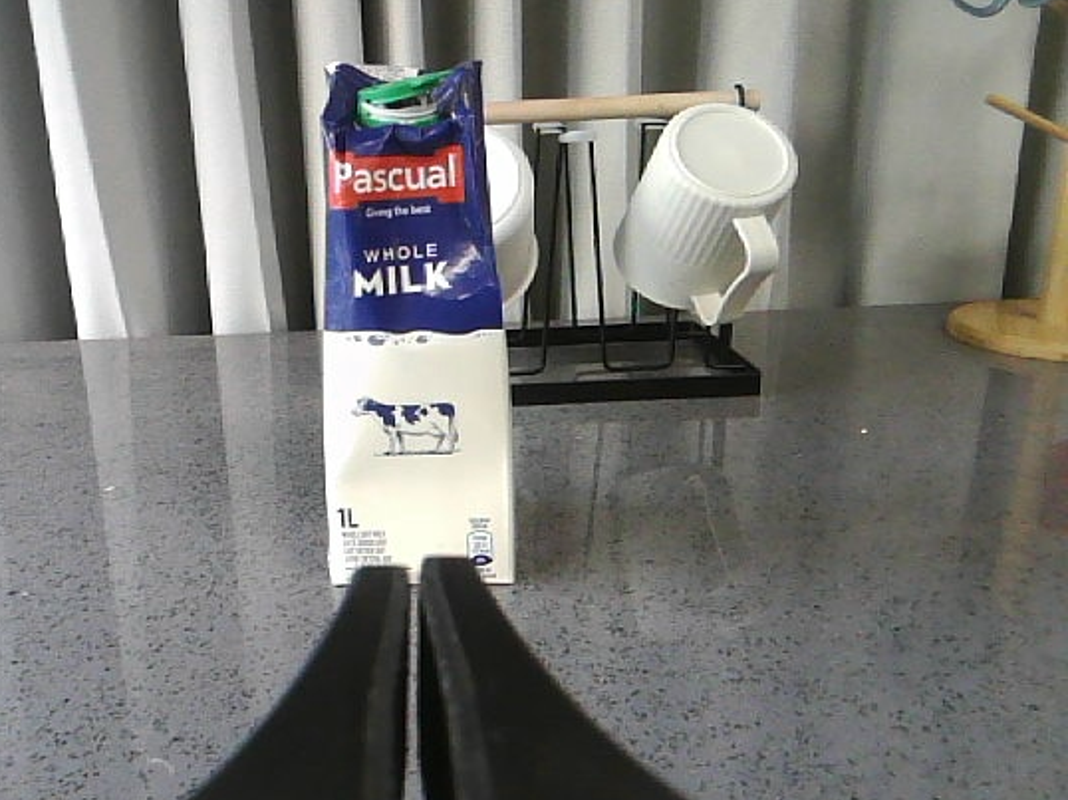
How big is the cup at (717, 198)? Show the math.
Physical size ≈ 11.9 cm
Edge pixels: (669, 306), (757, 113)
Apparent size = √((757 − 669)² + (306 − 113)²) = 212 px
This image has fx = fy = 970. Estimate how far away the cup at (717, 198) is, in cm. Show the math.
Depth = focal length × physical size ÷ apparent size = 970 × 11.9 ÷ 212 = 54.4 cm
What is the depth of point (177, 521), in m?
0.46
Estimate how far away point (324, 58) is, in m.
0.70
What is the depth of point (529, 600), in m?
0.38
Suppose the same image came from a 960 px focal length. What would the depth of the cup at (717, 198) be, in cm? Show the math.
Depth = focal length × physical size ÷ apparent size = 960 × 11.9 ÷ 212 = 53.9 cm
